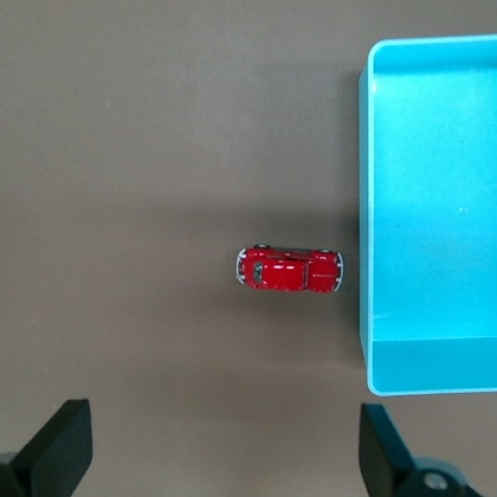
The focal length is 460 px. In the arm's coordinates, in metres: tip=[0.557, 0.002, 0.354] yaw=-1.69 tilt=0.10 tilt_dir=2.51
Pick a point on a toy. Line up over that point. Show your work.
Toy: pixel (263, 266)
Going straight down, the gripper lands at: (262, 238)
Error right in the image ≈ 0.002 m
Error up in the image ≈ -0.024 m
Image right, in the arm's axes = (cos(yaw), sin(yaw)) = (cos(-1.69), sin(-1.69)) = (-0.119, -0.993)
Image up, in the arm's axes = (-sin(yaw), cos(yaw)) = (0.993, -0.119)
Move = error right × image right + error up × image up = 0.002 × (-0.119, -0.993) + (-0.024) × (0.993, -0.119) = (-0.024, 0.001) m
New position = tip + move = (0.557, 0.002) + (-0.024, 0.001) = (0.533, 0.003) m
Distance to move = √((-0.024)² + 0.001²) = 0.024 m
Lined up to begin with (within 0.02 m)? 0.024 ≥ 0.02, so no
